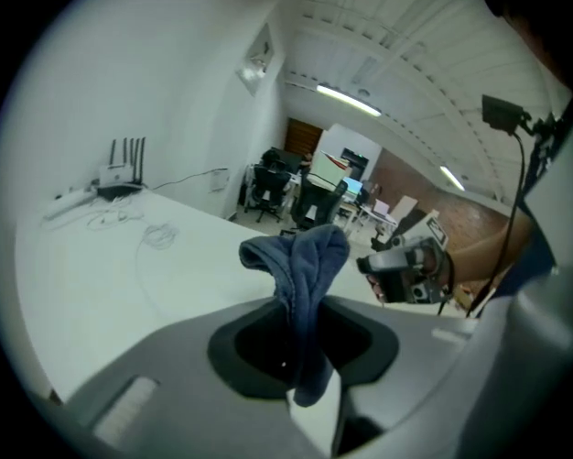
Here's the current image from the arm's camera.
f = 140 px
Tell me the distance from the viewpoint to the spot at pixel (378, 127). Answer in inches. 96.0 inches
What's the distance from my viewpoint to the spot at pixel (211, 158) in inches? 38.2 inches
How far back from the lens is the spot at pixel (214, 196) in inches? 49.3 inches
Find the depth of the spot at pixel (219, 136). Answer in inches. 36.4 inches
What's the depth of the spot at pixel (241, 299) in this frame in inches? 10.0 inches
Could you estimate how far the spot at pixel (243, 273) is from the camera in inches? 12.4 inches
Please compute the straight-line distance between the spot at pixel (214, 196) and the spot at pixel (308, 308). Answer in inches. 55.7 inches
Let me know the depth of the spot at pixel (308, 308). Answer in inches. 3.5 inches
